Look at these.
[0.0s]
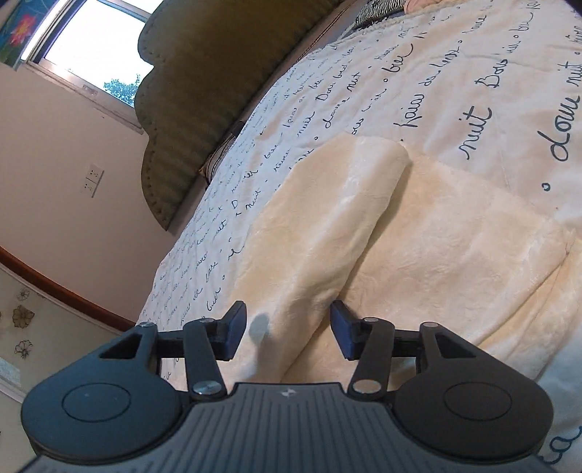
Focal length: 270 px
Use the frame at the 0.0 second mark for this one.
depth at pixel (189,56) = 1.094m.
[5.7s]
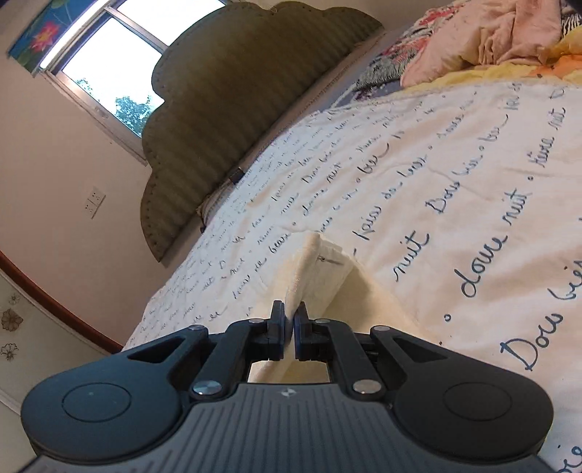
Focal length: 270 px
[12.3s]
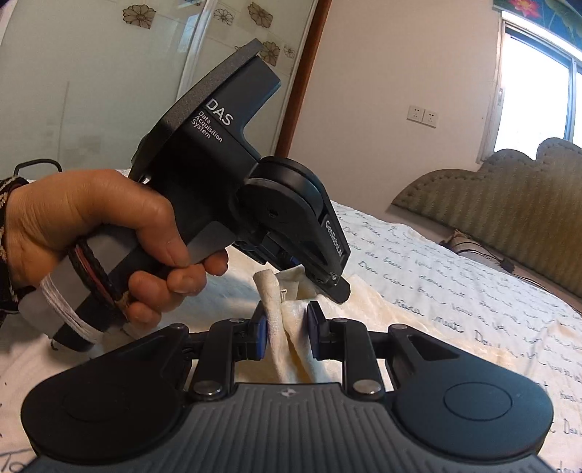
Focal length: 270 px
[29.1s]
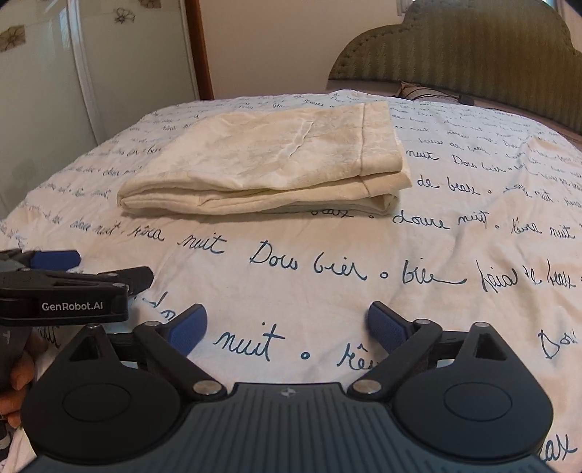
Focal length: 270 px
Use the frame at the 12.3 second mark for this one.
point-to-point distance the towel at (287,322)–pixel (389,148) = 1.521m.
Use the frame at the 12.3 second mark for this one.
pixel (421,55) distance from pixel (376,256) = 1.477m.
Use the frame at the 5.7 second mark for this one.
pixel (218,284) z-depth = 0.440m.
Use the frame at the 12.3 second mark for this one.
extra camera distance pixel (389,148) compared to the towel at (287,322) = 1.284m.
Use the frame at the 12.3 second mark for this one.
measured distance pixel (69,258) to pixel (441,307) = 0.411m.
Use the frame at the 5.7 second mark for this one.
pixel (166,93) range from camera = 1.202m.
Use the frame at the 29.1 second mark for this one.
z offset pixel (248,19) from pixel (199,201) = 0.937m.
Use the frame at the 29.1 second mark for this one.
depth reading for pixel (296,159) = 0.238m.
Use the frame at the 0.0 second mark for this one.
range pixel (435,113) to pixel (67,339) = 1.847m.
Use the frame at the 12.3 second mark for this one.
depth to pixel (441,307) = 0.339m.
